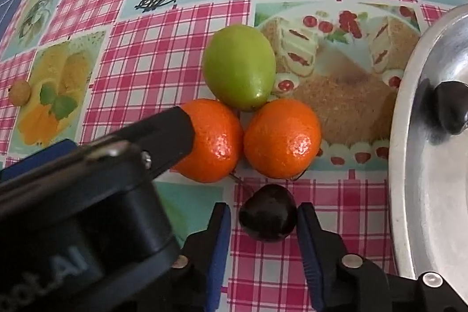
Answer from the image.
Find the true width of the dark cherry located at column 267, row 215. No need to be exact.
1 inch.
Please tell me the depth of the green fruit located at column 238, row 59 as seen from the camera.
A. 5 inches
B. 8 inches
A
For a 0.7 inches opening, is the tangerine located at column 282, row 137 narrow enough?
A. Yes
B. No
B
how far is it the dark cherry located at column 267, row 215 to the green fruit located at column 238, row 59
A. 3 inches
B. 1 inch
C. 12 inches
D. 6 inches
A
